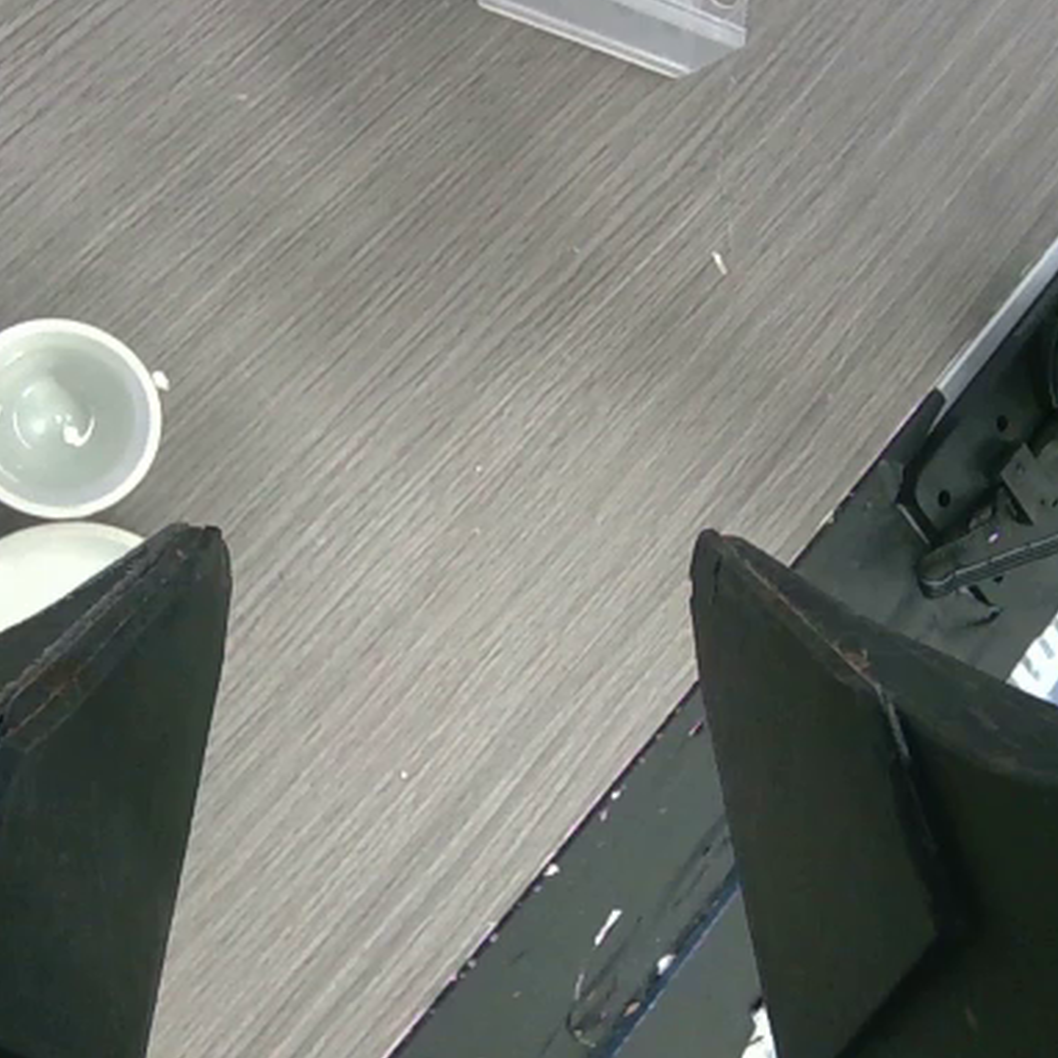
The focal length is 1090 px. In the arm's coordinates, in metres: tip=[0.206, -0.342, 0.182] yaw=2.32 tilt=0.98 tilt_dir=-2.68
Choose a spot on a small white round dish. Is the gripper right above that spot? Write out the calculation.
Small white round dish: at (59, 419)
Going straight down, the gripper lands at: (230, 511)
Gap right in the picture ≈ -0.046 m
Gap up in the picture ≈ 0.024 m
Picture right, in the arm's axes = (cos(yaw), sin(yaw)) = (cos(2.32), sin(2.32)) = (-0.681, 0.732)
Picture up, in the arm's axes = (-sin(yaw), cos(yaw)) = (-0.732, -0.681)
Move = gap right * picture right + gap up * picture up = -0.046 * (-0.681, 0.732) + 0.024 * (-0.732, -0.681) = (0.014, -0.050) m
New position = tip + move = (0.206, -0.342) + (0.014, -0.050) = (0.220, -0.392) m
Length of the move = sqrt(0.014^2 + (-0.050)^2) = 0.052 m
Lined up (within 0.02 m)? 0.052 >= 0.02, so no
